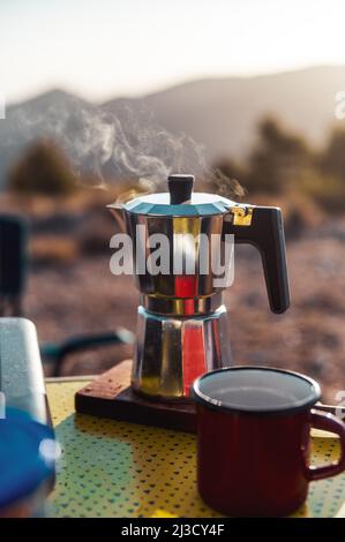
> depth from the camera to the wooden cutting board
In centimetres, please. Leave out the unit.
102.6
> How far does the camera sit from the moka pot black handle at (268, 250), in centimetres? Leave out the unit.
99.9
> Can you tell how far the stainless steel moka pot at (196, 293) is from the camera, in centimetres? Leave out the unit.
101.0
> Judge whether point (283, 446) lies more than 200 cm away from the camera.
no
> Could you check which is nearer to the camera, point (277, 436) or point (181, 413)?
point (277, 436)
